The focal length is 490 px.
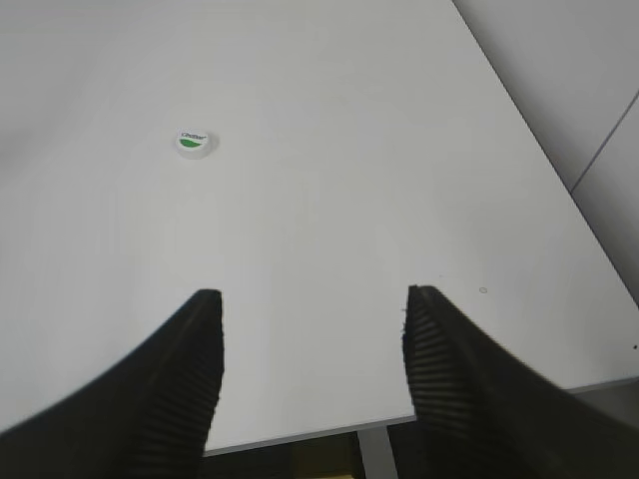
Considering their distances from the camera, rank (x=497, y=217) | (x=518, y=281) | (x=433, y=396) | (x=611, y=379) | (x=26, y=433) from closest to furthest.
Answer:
(x=26, y=433)
(x=433, y=396)
(x=611, y=379)
(x=518, y=281)
(x=497, y=217)

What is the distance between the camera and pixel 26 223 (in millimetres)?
412

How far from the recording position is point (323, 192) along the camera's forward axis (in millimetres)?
445

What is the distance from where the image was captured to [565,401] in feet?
0.239

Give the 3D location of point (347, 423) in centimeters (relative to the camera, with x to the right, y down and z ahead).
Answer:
(1.7, 13.4, 32.6)

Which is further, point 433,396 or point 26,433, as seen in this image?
point 433,396

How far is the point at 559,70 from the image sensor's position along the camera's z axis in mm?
498

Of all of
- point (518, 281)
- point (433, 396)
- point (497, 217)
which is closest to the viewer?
point (433, 396)

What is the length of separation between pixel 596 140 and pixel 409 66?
0.212 meters

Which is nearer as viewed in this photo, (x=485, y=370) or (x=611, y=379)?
(x=485, y=370)

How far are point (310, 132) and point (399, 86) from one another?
0.124m

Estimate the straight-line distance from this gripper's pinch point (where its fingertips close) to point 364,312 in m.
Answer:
0.260

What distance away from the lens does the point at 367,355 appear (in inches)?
13.95

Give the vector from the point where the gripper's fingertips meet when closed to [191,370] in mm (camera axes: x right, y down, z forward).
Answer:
(-23, 2, -29)

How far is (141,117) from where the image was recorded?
494mm

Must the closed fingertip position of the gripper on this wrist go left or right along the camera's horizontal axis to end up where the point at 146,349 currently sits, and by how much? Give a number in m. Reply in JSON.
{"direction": "left", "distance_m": 0.030}

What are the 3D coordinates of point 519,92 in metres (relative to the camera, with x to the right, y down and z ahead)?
(0.228, -0.149, 0.570)

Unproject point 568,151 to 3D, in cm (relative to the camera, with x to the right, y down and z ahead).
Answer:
(24.8, -7.1, 49.7)

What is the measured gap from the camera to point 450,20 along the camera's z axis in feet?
2.045

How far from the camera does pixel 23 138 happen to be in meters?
0.471

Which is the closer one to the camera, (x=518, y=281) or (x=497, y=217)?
(x=518, y=281)

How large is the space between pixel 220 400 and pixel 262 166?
21.7cm

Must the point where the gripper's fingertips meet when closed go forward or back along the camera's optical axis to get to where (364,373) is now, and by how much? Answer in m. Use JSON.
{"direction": "forward", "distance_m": 0.226}

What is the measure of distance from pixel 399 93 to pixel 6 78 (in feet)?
1.373

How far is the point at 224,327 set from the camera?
0.363m

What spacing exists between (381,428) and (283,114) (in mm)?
312

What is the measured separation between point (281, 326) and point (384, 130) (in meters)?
0.236
